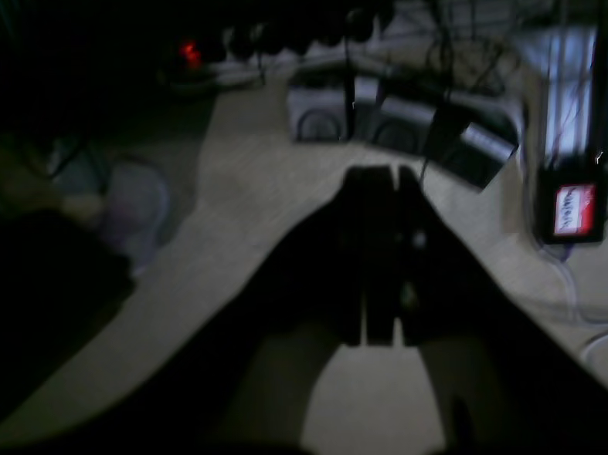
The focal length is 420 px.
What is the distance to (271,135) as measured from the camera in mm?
236

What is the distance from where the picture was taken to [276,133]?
23.5 centimetres

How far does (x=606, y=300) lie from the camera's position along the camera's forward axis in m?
0.227

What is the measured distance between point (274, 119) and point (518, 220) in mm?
148

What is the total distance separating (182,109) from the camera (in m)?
0.244

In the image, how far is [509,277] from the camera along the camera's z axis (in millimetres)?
241

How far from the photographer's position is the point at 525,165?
0.680 ft

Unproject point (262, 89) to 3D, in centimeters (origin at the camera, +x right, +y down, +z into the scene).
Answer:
(-2.1, -7.3, 22.6)

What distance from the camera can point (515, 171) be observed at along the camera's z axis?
0.692 feet

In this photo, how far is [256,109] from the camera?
23.1 cm

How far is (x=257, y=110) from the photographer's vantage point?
23.1 centimetres

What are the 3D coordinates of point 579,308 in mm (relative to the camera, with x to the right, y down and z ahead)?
(169, 50, 236)

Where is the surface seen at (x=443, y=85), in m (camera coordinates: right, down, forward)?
(0.069, -0.070, 0.198)
